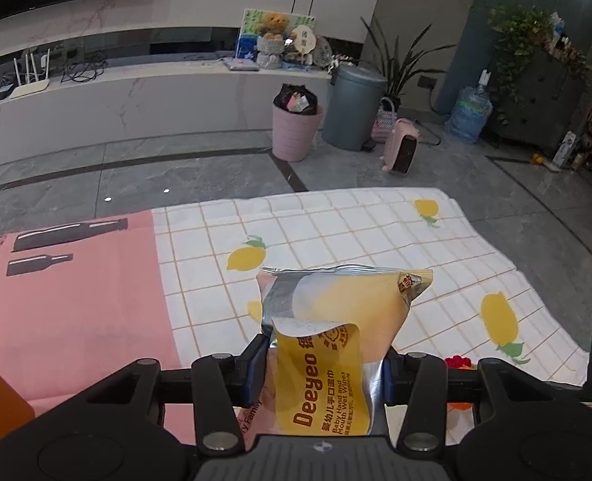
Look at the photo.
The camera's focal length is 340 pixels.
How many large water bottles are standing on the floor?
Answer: One
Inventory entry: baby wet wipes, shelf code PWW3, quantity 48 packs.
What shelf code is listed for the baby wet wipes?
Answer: PWW3
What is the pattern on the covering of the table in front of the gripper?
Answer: A grid with yellow lemons
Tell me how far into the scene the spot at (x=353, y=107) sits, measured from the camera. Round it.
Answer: 1.5 m
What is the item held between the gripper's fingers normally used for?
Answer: It is used for wiping a baby's hands and mouth.
